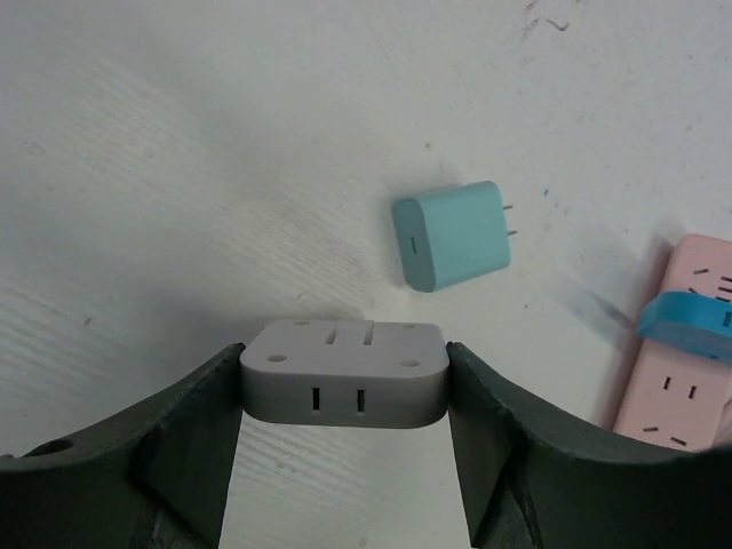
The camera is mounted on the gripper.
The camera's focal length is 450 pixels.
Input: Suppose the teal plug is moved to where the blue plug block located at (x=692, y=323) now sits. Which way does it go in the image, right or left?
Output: right
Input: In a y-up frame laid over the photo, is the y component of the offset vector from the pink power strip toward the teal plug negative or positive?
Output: positive
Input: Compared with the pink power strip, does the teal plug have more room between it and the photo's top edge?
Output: no
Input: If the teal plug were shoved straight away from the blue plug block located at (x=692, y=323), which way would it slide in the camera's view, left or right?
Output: left
